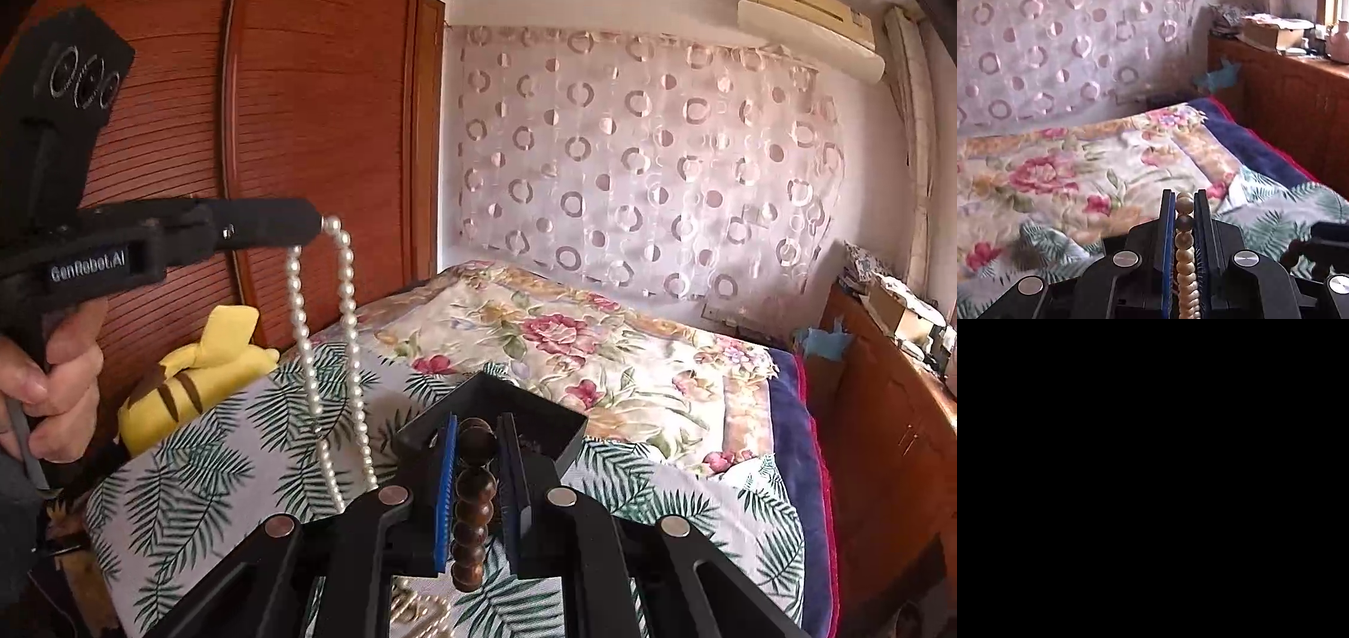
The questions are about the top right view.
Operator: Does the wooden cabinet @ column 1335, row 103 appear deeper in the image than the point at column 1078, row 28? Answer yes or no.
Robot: no
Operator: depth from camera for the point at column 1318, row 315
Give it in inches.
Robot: about 2.6 inches
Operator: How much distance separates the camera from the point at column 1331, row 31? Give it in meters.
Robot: about 1.405 meters
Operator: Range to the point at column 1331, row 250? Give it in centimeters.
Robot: about 15.6 centimeters
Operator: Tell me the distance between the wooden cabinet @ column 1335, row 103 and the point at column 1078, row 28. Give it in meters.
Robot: about 1.607 meters
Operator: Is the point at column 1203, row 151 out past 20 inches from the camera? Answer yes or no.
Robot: yes
